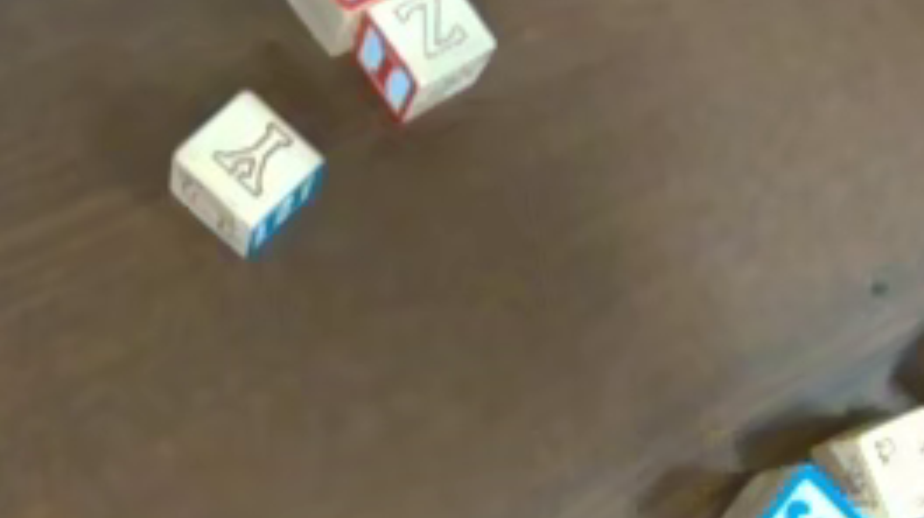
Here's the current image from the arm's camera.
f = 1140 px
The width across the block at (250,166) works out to 0.04 m.
